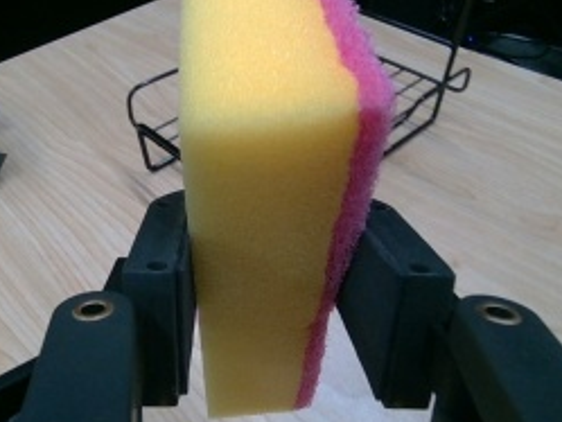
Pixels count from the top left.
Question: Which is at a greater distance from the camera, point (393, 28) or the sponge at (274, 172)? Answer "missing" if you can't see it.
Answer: point (393, 28)

